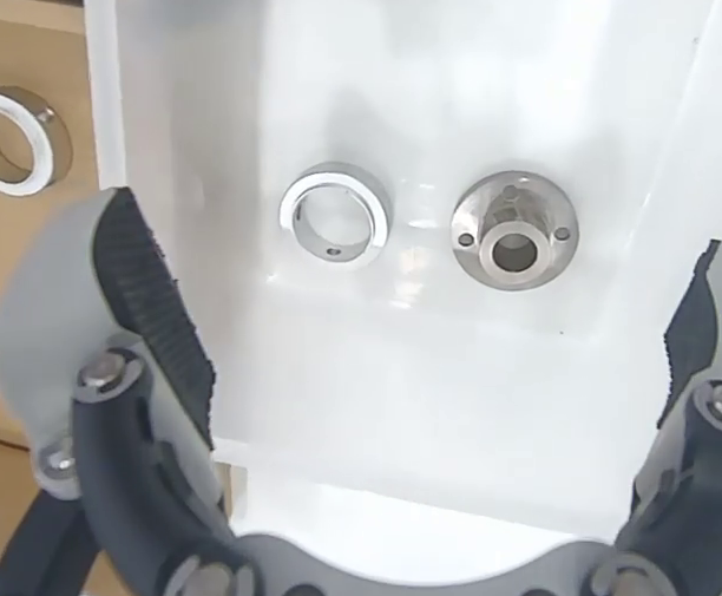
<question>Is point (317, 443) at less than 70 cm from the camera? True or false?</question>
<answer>true</answer>
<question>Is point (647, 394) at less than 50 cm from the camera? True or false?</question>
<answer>true</answer>
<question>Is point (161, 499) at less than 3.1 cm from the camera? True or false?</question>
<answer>false</answer>
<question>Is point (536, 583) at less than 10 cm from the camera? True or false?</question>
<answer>true</answer>
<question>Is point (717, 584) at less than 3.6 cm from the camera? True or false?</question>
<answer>false</answer>
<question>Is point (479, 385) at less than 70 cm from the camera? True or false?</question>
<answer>true</answer>
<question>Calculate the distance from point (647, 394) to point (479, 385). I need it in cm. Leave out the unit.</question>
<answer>8.6</answer>
